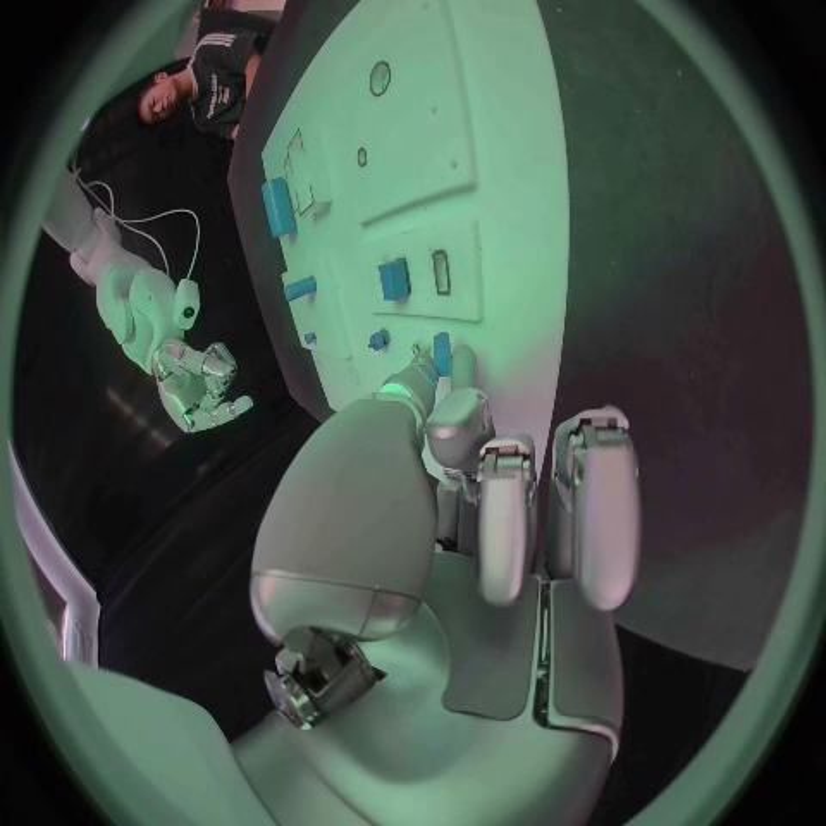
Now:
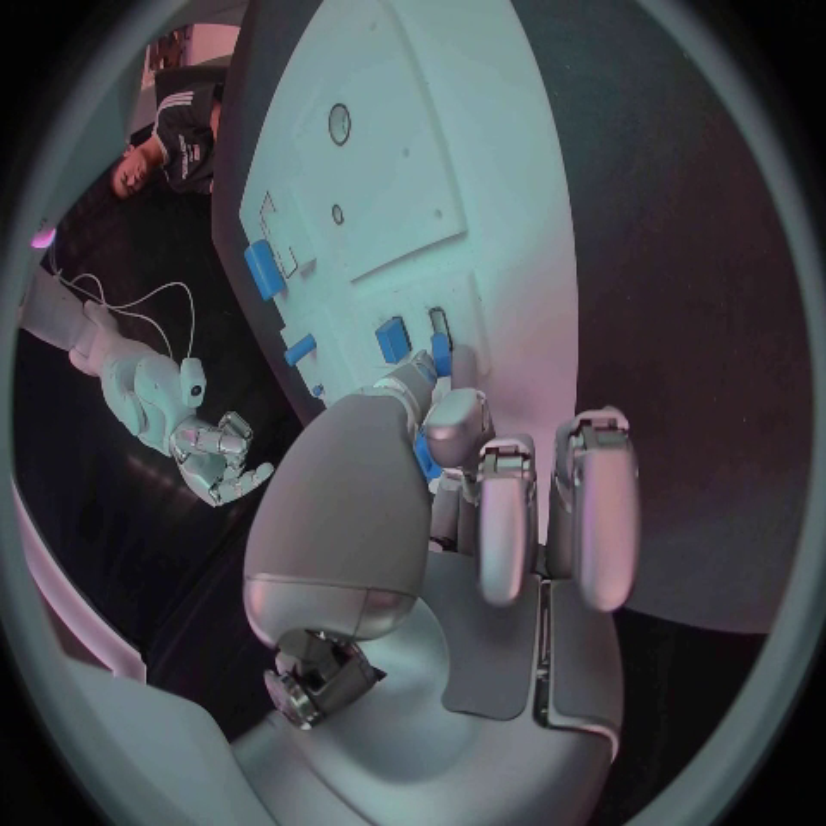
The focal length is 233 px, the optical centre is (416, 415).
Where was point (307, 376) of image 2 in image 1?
[300, 322]
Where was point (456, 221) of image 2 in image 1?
[469, 172]
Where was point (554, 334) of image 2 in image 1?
[545, 289]
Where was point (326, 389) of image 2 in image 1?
[318, 338]
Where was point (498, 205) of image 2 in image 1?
[507, 167]
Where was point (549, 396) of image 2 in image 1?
[535, 351]
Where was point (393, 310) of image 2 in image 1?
[398, 252]
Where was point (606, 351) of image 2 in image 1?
[592, 312]
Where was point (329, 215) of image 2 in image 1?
[354, 158]
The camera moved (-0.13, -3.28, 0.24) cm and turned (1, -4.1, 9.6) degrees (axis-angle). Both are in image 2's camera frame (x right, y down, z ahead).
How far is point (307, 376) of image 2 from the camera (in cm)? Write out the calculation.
In image 1: (300, 322)
Lens distortion: too large to triangulate
Depth by eye: about 33.9 cm
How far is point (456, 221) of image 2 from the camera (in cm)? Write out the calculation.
In image 1: (469, 172)
Lens distortion: too large to triangulate
Depth by eye: about 9.6 cm
